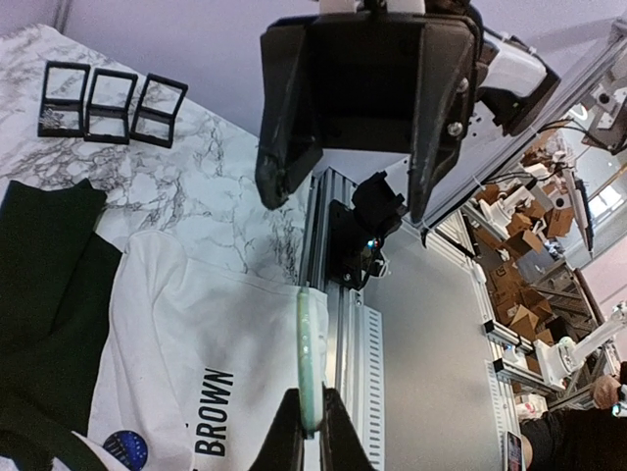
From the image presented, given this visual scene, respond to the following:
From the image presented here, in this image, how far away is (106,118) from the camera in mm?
423

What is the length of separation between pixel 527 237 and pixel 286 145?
4552 millimetres

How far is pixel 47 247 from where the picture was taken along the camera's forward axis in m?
0.266

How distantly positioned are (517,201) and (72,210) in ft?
4.646

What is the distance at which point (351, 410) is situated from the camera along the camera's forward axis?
1.270 feet

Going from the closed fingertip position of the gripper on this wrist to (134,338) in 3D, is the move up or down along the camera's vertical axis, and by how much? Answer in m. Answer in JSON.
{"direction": "down", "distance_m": 0.040}

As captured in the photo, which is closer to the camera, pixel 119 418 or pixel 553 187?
pixel 119 418

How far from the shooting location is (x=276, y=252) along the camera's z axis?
47.2cm

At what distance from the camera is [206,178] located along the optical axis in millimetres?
480

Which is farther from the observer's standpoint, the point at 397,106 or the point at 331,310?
the point at 331,310

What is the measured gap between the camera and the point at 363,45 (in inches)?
5.03

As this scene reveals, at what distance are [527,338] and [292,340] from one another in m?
2.550

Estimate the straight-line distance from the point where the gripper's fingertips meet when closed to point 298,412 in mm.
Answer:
16

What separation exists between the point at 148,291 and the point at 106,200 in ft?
0.492

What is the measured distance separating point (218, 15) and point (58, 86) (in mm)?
317

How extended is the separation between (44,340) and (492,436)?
28.27 inches

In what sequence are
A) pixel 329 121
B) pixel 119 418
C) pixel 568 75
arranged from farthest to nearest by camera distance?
pixel 568 75 → pixel 119 418 → pixel 329 121

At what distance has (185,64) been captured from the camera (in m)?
0.587

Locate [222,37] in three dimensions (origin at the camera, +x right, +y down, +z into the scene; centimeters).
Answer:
(-16.7, -36.7, 55.0)

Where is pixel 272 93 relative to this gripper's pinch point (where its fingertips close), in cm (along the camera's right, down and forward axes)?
(-1.4, -10.2, 2.0)

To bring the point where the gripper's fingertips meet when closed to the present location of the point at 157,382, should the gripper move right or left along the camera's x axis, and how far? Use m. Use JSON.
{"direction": "left", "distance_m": 0.127}

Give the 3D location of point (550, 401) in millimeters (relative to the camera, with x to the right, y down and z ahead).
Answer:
(1970, 1404, 2011)

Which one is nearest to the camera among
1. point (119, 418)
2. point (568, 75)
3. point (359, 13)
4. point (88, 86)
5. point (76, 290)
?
point (359, 13)

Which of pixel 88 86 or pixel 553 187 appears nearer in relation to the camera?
pixel 88 86

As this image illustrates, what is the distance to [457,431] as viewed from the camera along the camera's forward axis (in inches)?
18.14

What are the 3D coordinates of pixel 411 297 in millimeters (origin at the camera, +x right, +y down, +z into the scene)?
(197, 130, 620)

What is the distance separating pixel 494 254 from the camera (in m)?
3.623
